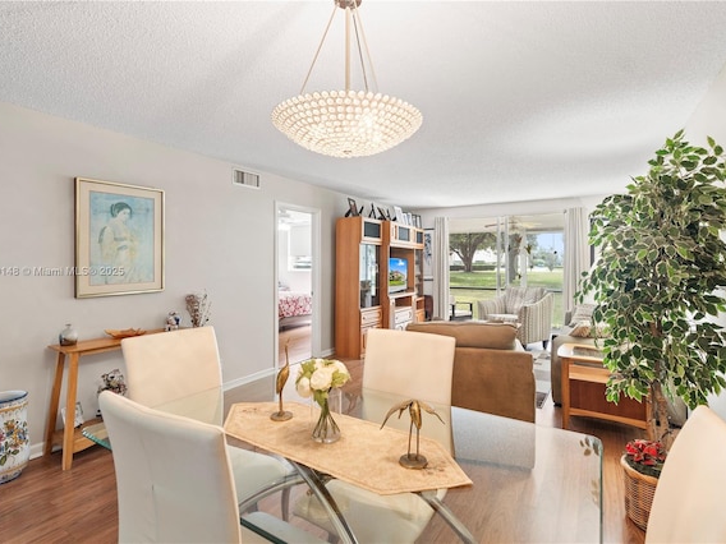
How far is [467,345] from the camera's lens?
2882mm

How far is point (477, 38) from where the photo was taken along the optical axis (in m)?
1.83

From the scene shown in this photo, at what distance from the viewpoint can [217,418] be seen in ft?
6.24

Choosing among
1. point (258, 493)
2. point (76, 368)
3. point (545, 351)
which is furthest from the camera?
point (545, 351)

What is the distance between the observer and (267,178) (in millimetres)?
4569

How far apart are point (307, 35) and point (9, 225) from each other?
234cm

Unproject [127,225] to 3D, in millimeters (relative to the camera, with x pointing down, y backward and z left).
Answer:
(-376, -3233, 1900)

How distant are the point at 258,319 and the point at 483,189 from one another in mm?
3495

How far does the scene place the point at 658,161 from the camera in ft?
6.03

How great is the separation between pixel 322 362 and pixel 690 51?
7.58 feet

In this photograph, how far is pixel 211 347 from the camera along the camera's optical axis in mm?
2380

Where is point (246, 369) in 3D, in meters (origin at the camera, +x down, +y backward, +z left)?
(1.06, -4.31, 1.26)

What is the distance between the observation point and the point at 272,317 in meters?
4.67

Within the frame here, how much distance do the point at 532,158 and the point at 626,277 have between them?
2.33 metres

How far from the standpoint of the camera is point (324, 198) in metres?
5.49

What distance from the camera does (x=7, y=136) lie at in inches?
103

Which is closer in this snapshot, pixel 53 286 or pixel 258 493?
pixel 258 493

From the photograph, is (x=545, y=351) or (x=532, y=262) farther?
(x=532, y=262)

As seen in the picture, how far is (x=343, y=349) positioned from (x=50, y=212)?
3.72 m

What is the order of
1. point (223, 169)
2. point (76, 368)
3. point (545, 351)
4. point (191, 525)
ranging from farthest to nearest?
point (545, 351), point (223, 169), point (76, 368), point (191, 525)

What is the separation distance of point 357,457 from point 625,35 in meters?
2.16

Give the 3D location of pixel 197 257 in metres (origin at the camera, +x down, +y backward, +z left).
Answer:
(-0.14, -3.82, 1.58)

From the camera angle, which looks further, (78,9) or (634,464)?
(634,464)
